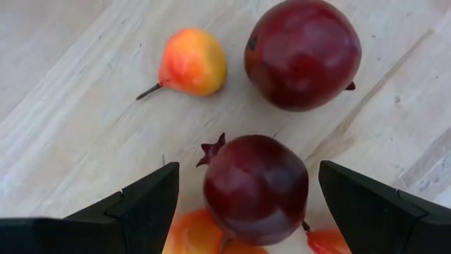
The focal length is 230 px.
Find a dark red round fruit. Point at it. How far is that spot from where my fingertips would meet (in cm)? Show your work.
Where the fingertips would meet: pixel (248, 169), depth ≈ 11.0 cm
Dark red round fruit: pixel (303, 53), depth ≈ 8.4 cm
Ahead = object depth - fingertip depth = 8.4 - 11.0 = -2.6 cm
Right of the fingertips ≈ 1.8 cm
Down from the fingertips ≈ -4.7 cm
Straight-line distance = √(ahead² + right² + down²) = √((-2.6)² + 1.8² + (-4.7)²) = 5.7 cm
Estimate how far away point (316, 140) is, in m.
0.128
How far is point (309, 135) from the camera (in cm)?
12.8
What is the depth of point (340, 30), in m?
0.084
